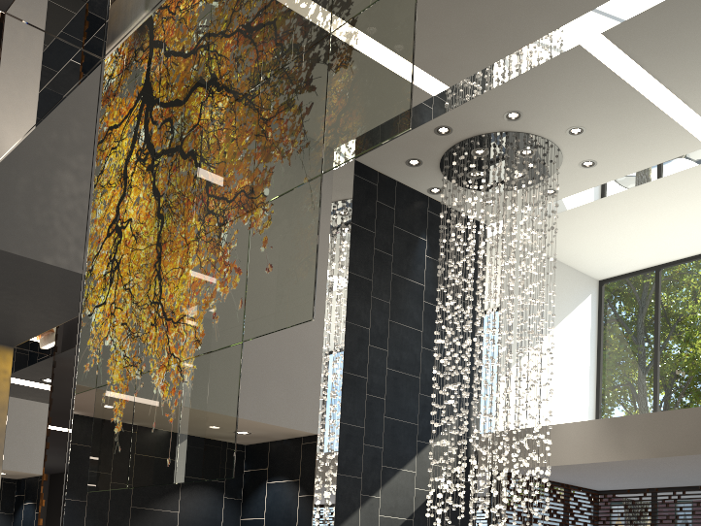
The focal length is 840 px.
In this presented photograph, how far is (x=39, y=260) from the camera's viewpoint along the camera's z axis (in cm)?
244

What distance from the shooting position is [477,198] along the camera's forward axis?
9.95 meters

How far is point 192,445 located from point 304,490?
5195mm

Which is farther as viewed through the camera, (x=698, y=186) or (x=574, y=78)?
(x=698, y=186)

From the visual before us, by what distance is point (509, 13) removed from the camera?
768 cm

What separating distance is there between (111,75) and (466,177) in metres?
5.68

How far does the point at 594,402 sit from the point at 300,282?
9.95 m

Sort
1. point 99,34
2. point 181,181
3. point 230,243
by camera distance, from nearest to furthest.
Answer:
1. point 99,34
2. point 230,243
3. point 181,181

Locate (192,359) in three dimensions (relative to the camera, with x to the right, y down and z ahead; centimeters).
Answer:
(-70, 41, 373)

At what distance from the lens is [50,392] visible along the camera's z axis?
234 cm

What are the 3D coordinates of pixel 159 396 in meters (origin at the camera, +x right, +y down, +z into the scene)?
(-0.89, 0.60, 3.88)

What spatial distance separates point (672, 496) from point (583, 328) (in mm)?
2720

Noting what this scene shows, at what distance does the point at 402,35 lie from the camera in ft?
10.6

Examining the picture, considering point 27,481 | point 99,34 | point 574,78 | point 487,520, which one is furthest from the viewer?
point 487,520

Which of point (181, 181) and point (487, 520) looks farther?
point (487, 520)

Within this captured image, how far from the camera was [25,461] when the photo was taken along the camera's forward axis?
7.33ft

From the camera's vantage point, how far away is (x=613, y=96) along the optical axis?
869cm

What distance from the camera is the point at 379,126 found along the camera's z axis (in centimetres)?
318

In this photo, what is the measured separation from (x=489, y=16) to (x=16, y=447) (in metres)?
6.33

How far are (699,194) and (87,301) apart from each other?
792cm

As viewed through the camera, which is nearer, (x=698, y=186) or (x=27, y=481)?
(x=27, y=481)

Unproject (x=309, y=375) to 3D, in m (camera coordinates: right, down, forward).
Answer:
(-0.42, 1.13, 8.73)

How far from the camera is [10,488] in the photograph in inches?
85.8
